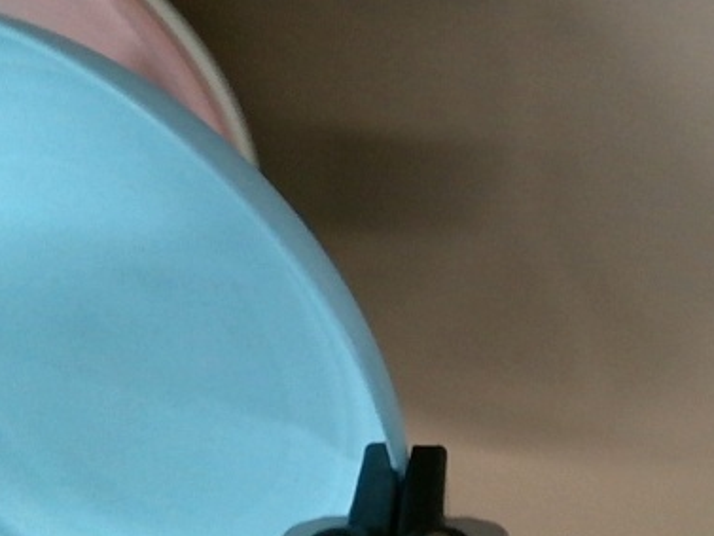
Q1. Can you tell how far pixel (383,338) is from the camera? I need it in centimetres. Round it.
A1. It's about 30 centimetres away.

Q2. What's the z-distance of pixel (620,80) from the camera? I need it in centimetres. Round it.
A2. I'd say 22 centimetres.

Q3. Of pixel (99,311) and pixel (688,512), which sits deeper in the scene?
A3. It's pixel (688,512).

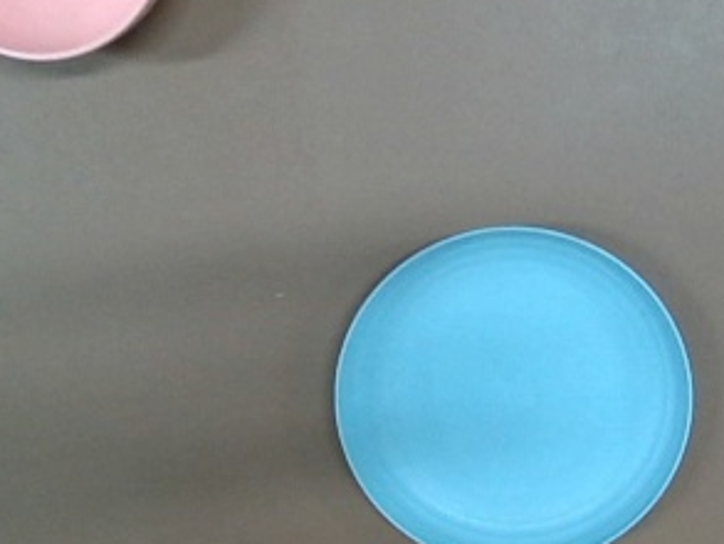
Q4. Can you tell how far pixel (107,149) is from the camera? I need it in centimetres. Round it.
A4. It's about 56 centimetres away.

Q5. What's the z-distance of pixel (675,45) from the camera? I need it in centimetres. Round it.
A5. I'd say 50 centimetres.

